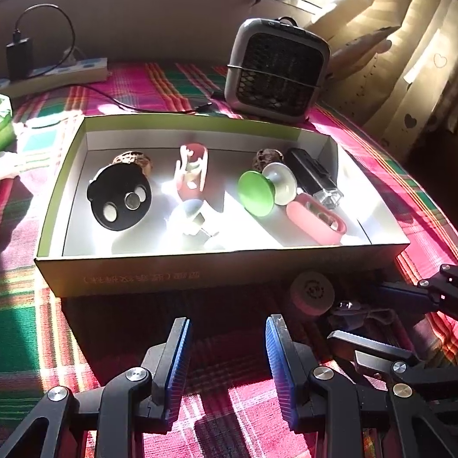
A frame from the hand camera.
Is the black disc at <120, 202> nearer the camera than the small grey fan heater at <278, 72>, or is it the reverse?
That's the black disc.
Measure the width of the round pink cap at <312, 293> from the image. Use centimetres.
2.7 cm wide.
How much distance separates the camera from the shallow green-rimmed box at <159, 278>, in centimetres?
That's 13.1 cm.
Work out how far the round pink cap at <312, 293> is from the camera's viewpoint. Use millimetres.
147 mm from the camera.
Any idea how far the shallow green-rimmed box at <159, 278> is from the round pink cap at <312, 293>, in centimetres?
approx 8.5 cm
